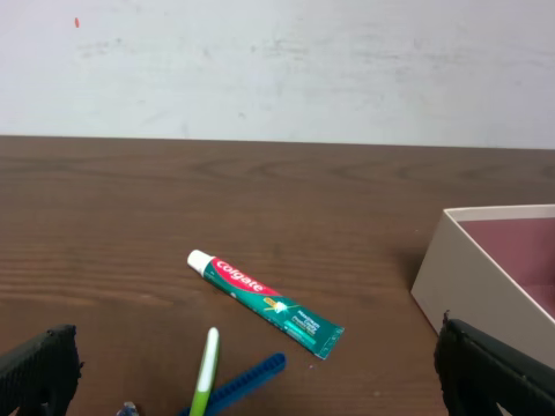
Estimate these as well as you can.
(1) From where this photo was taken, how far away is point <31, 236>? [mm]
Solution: around 363 millimetres
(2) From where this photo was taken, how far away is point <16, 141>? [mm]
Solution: around 537 millimetres
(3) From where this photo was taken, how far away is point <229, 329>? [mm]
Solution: around 293 millimetres
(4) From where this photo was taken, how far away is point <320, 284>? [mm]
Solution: around 346 millimetres
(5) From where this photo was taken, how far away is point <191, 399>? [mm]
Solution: around 242 millimetres
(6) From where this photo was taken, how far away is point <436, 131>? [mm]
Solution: around 637 millimetres
